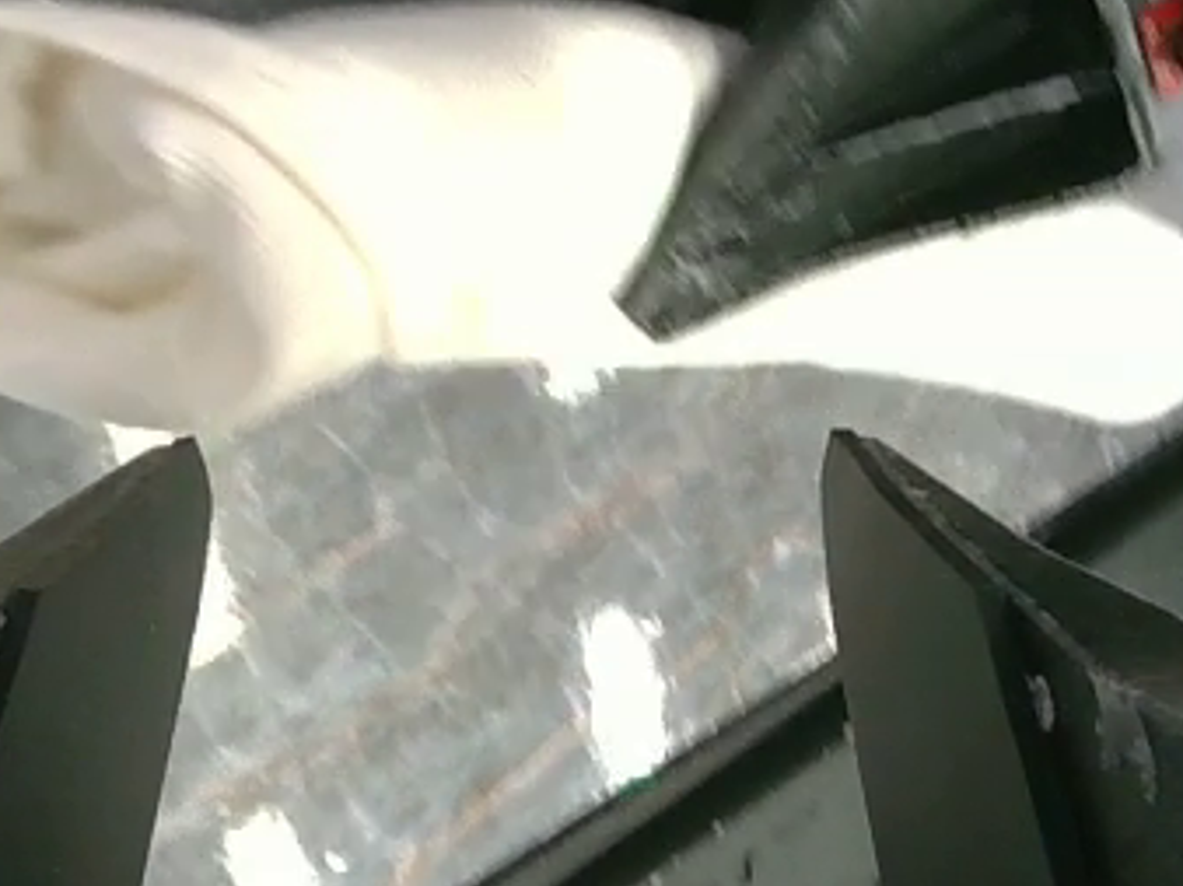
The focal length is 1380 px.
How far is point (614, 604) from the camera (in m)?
0.261
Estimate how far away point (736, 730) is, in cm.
29.0
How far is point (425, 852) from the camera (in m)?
0.244
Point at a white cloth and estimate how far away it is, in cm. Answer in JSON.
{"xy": [106, 211], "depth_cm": 14.3}
